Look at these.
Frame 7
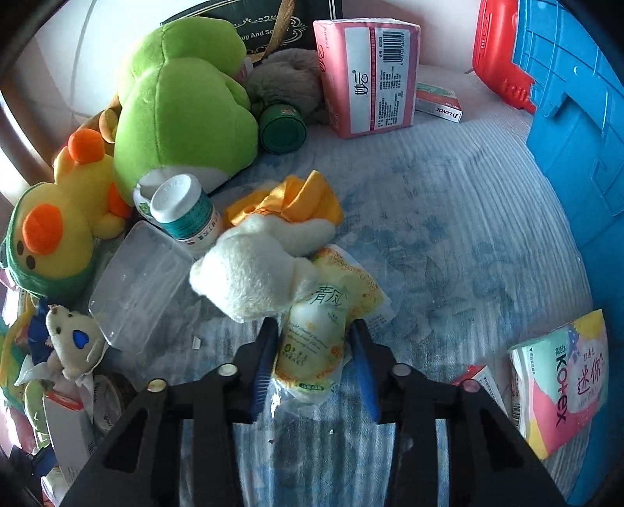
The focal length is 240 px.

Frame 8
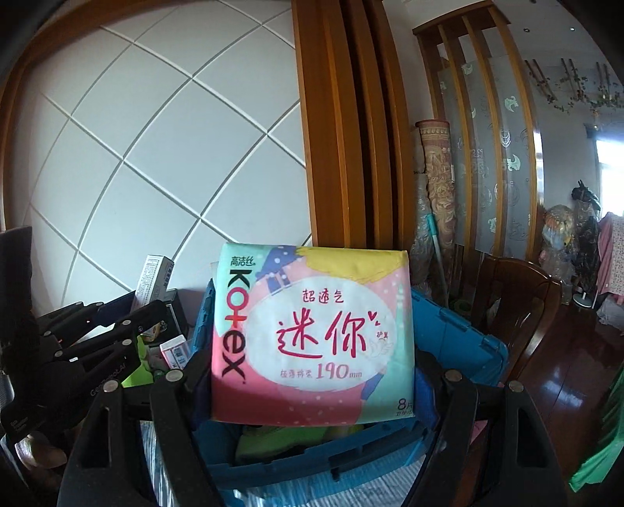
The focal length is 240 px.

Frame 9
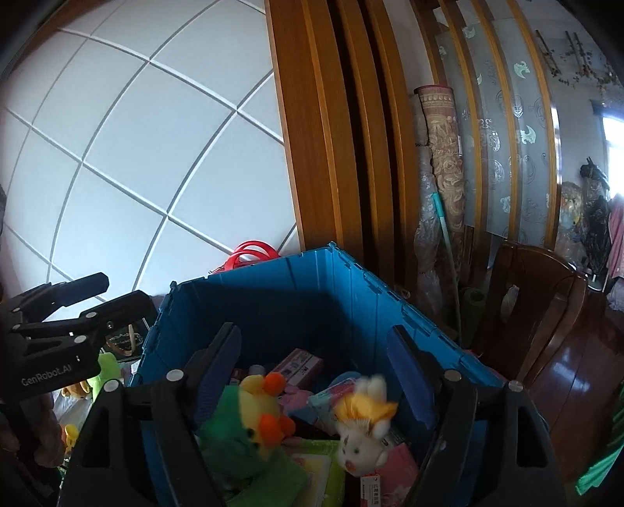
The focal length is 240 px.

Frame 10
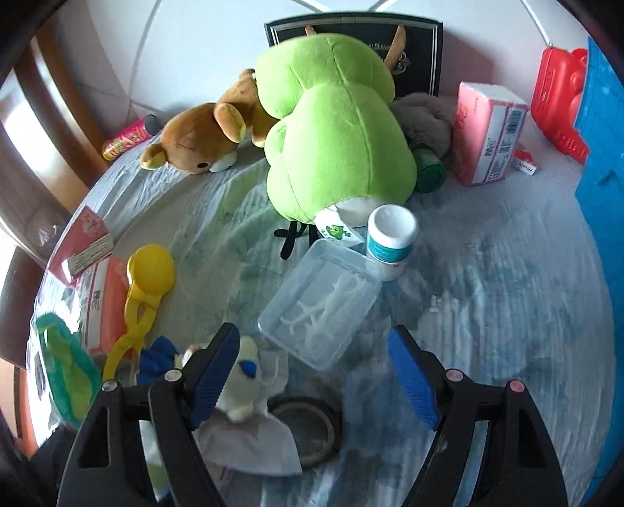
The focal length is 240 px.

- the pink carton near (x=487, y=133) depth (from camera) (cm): 16.2
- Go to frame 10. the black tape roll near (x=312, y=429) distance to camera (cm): 13.7
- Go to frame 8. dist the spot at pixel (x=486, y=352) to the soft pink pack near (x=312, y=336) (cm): 29.9
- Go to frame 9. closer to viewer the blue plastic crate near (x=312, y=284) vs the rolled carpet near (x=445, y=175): blue plastic crate
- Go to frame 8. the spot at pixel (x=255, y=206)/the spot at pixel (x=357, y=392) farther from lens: spot at pixel (x=255, y=206)
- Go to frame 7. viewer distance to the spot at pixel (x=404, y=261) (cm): 14.5
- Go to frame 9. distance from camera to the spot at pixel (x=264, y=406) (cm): 25.2
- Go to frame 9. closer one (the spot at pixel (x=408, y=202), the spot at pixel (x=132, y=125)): spot at pixel (x=132, y=125)
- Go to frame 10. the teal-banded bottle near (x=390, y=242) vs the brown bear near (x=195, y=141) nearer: teal-banded bottle
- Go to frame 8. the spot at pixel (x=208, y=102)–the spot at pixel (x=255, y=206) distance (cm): 48.7
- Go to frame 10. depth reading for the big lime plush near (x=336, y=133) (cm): 14.6
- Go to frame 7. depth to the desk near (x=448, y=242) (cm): 14.7
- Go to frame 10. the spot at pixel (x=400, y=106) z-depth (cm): 20.7
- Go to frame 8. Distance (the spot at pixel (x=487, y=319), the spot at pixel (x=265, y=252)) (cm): 119.2
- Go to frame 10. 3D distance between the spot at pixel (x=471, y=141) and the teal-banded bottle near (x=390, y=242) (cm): 16.8
